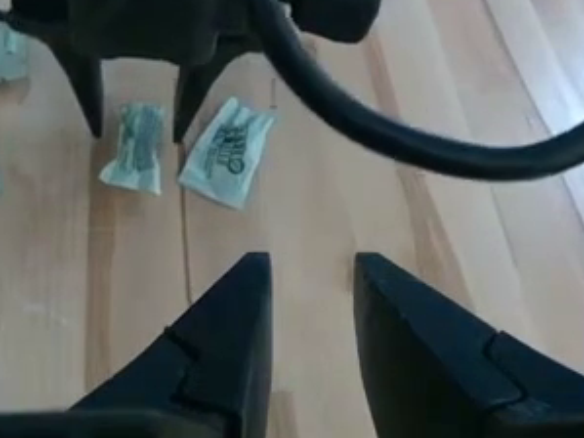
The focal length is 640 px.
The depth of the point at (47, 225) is 285 mm.
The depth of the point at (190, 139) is 327 mm.
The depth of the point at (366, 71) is 384 mm.
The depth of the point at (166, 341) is 74 mm.
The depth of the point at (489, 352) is 72 mm.
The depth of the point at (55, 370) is 258 mm.
